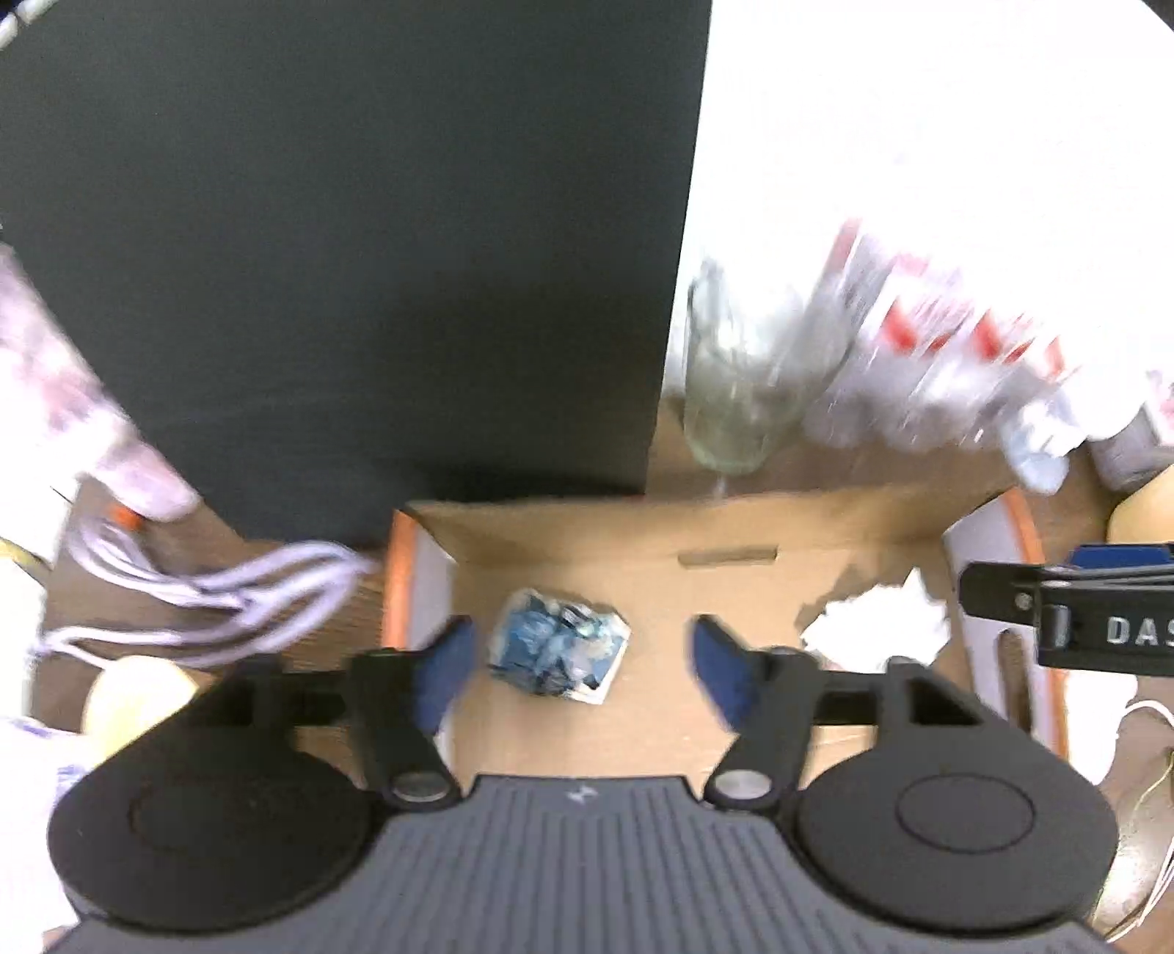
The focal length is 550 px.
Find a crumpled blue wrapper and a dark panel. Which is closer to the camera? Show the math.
Crumpled blue wrapper: pixel (562, 643), depth ≈ 28.9 cm
Dark panel: pixel (329, 221), depth ≈ 13.2 cm
Compare the depths: 13.2 < 28.9
Closer to the camera: dark panel
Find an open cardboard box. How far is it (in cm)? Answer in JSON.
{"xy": [660, 536], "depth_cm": 29.2}
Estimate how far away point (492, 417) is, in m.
0.215
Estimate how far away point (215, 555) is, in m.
0.328
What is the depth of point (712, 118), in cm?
19.7
